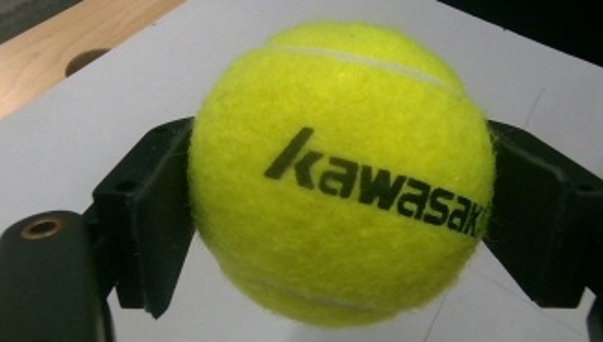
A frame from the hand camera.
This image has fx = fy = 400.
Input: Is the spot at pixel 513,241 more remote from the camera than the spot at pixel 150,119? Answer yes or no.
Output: no
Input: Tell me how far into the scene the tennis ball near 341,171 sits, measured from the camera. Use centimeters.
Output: 8 cm
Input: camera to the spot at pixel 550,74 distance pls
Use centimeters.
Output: 34 cm
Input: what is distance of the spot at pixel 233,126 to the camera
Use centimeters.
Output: 8 cm
